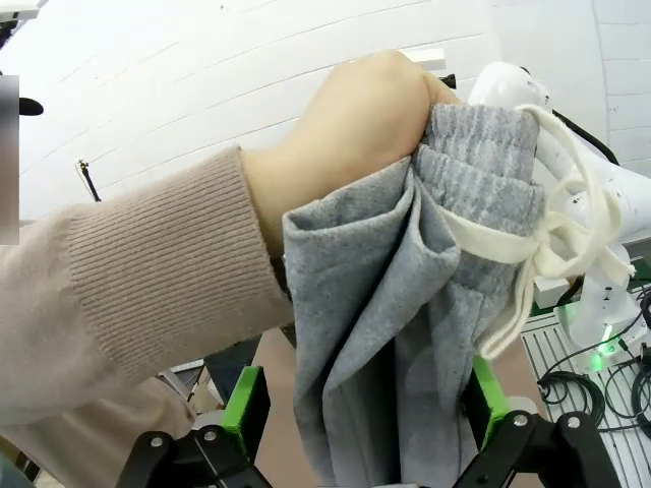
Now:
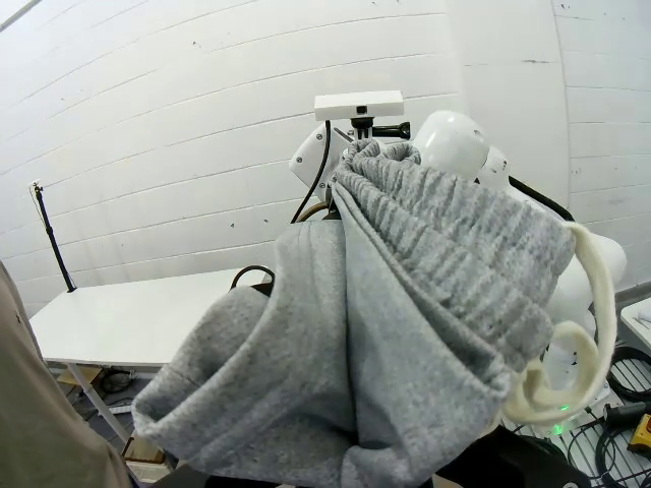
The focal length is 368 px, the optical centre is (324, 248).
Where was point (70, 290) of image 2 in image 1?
hidden
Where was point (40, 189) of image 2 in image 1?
[85, 165]
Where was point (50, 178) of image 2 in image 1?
[95, 152]
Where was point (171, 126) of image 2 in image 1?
[209, 88]
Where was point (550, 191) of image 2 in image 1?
[590, 129]
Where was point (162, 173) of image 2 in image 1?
[205, 134]
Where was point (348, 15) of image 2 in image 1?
out of view
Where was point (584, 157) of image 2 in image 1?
[621, 94]
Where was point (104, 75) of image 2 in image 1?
[136, 49]
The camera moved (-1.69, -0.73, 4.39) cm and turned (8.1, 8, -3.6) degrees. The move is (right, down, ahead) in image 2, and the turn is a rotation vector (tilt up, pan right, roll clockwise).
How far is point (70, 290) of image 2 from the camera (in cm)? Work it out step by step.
Match in image 1: hidden, so can't triangulate
Depth ≈ 157.2 cm
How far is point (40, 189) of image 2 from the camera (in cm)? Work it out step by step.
Match in image 1: (85, 165)
Lens distortion: too large to triangulate
Depth ≈ 142.0 cm
